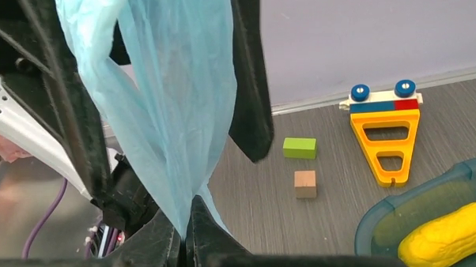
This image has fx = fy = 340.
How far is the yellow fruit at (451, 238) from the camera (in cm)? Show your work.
True size ≈ 4.9 cm
Edge pixels: (441, 217), (462, 259)
Size in pixels = sqrt((462 - 441)^2 + (259 - 217)^2) = 47 px
Distance = focal length * true size / size in pixels = 340 * 4.9 / 47 = 35.4 cm
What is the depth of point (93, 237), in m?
0.579
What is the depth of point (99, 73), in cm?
9.4
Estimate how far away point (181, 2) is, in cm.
10.3
